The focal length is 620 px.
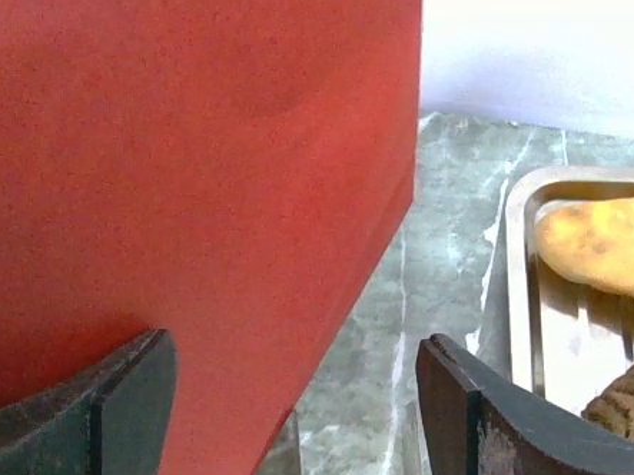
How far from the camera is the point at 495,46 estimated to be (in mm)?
387

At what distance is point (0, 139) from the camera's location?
3.68 inches

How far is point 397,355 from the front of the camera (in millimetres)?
350

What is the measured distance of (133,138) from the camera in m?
0.119

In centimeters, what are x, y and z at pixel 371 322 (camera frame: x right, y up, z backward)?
(3.2, -5.0, -36.1)

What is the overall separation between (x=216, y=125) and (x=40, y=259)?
5.1 centimetres

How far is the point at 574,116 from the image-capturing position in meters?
0.414

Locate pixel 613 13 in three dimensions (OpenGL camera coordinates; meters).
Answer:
(0.162, 0.122, -0.344)

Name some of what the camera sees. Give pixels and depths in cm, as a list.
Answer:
- flat silver metal tray [518,266]: 36.3 cm

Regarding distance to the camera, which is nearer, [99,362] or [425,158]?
[99,362]

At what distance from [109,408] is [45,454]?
0.90 inches

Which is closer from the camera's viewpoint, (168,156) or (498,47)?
(168,156)

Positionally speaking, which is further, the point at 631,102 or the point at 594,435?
the point at 631,102

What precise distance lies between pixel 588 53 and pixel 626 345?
0.564 ft

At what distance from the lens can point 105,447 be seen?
0.103m

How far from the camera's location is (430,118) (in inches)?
17.10

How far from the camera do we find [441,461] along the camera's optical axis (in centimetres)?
11.6
